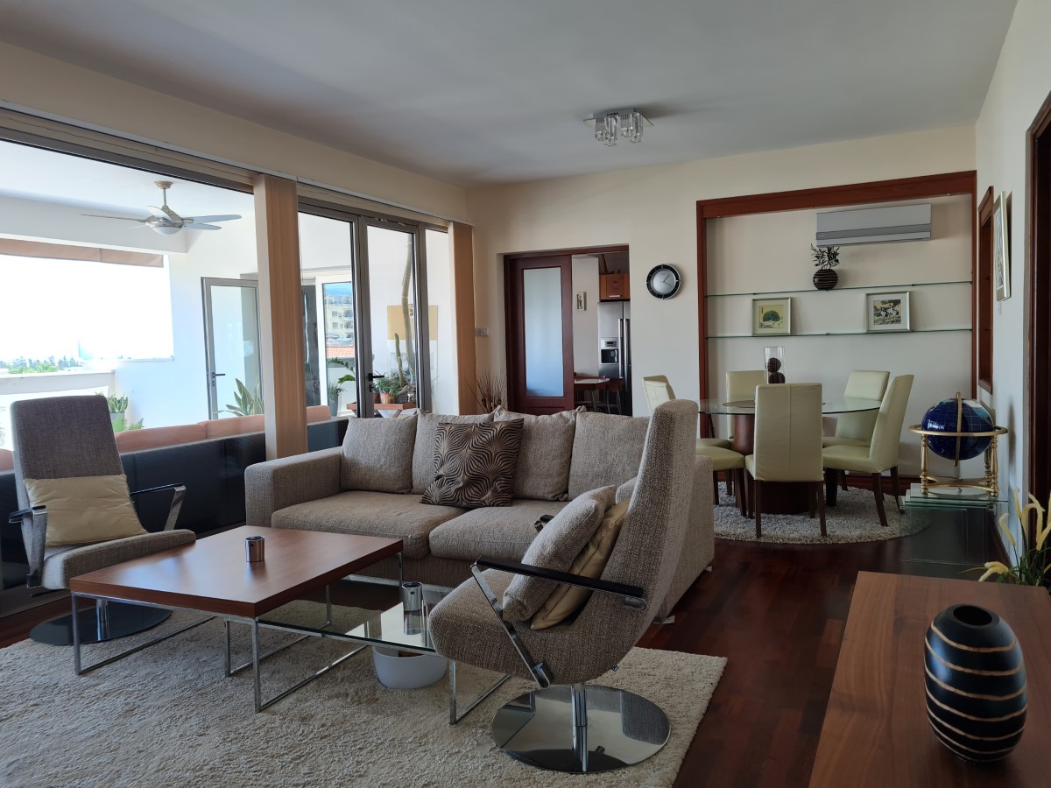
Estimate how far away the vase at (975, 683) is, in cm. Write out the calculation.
Edges: (976, 605), (976, 762)
Actual size ≈ 26.5 cm
Size in the image = 762 - 605 = 157 px
Focal length ≈ 790 px
Distance from the camera = focal length × actual size / size in the image = 790 × 26.5 / 157 = 133.3 cm
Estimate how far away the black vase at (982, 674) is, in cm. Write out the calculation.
Edges: (976, 605), (976, 762)
Actual size ≈ 26.4 cm
Size in the image = 762 - 605 = 157 px
Distance from the camera = focal length × actual size / size in the image = 790 × 26.4 / 157 = 132.8 cm
